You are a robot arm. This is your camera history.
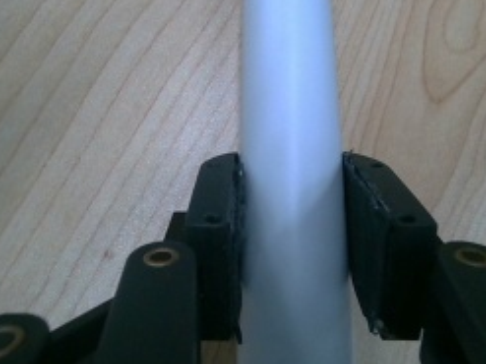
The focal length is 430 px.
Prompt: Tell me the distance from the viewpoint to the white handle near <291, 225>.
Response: ~0.084 m

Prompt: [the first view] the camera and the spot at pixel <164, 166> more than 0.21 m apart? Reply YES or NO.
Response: NO

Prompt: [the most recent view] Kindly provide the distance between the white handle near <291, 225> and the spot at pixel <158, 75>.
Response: ~0.064 m

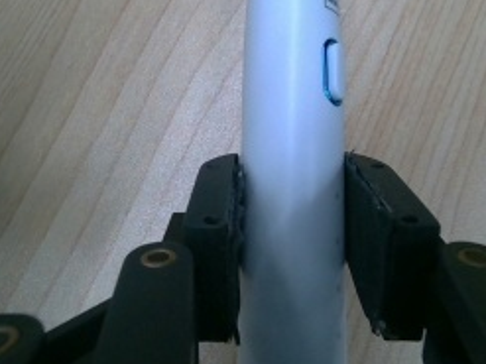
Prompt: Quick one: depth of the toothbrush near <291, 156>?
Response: ~0.088 m

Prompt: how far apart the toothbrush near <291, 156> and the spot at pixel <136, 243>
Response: ~0.053 m

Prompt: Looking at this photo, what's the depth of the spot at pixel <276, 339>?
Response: ~0.088 m

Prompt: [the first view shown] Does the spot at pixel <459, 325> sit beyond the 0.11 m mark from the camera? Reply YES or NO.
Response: NO

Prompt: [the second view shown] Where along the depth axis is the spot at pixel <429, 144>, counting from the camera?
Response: ~0.115 m

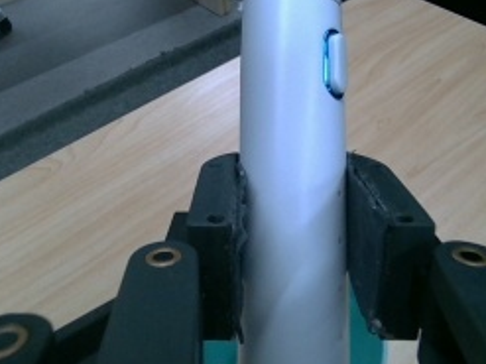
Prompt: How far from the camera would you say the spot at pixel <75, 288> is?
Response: ~0.317 m

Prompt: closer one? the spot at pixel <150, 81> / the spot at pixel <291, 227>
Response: the spot at pixel <291, 227>

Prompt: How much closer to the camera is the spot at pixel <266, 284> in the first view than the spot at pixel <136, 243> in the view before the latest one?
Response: 0.034 m

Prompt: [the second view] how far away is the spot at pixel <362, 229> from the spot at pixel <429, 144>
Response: ~0.045 m

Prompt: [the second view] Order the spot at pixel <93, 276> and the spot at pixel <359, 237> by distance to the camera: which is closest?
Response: the spot at pixel <359, 237>

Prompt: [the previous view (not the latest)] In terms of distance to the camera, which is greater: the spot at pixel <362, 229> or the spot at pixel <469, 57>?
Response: the spot at pixel <469, 57>

